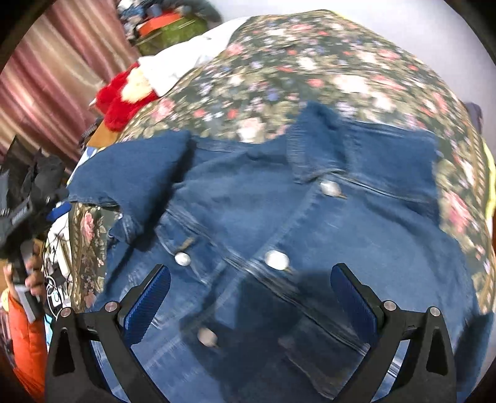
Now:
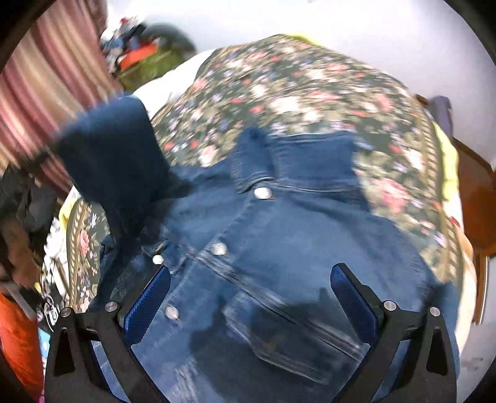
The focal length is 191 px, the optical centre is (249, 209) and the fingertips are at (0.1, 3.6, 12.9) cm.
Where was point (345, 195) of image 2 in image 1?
[423, 207]
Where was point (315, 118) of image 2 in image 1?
[389, 107]
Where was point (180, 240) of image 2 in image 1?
[215, 237]
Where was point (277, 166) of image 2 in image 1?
[348, 157]
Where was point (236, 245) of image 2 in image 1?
[299, 257]
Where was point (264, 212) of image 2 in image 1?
[331, 214]
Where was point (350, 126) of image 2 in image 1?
[422, 124]
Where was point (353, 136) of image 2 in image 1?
[432, 139]
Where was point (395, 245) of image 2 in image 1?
[458, 267]
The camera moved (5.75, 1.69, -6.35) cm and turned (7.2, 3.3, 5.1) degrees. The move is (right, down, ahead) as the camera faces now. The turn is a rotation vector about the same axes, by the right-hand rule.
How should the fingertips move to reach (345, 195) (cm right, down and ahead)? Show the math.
Same point in image 1: (423, 207)
Lens distortion: too large to triangulate
Estimated depth ≈ 21.2 cm
Right of the camera ≈ 11.7 cm
Down from the camera ≈ -1.7 cm
From the fingertips = (right, down, depth) − fingertips = (11.7, -1.7, 21.2) − (0.1, 3.6, 12.9) = (11.6, -5.3, 8.3) cm
Between the fingers? no
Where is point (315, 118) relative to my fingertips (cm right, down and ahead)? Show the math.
Same point in image 1: (389, 107)
Lens distortion: too large to triangulate
Estimated depth ≈ 27.0 cm
Right of the camera ≈ 10.6 cm
Down from the camera ≈ -14.6 cm
From the fingertips = (right, down, depth) − fingertips = (10.6, -14.6, 27.0) − (0.1, 3.6, 12.9) = (10.5, -18.2, 14.1) cm
Between the fingers? no
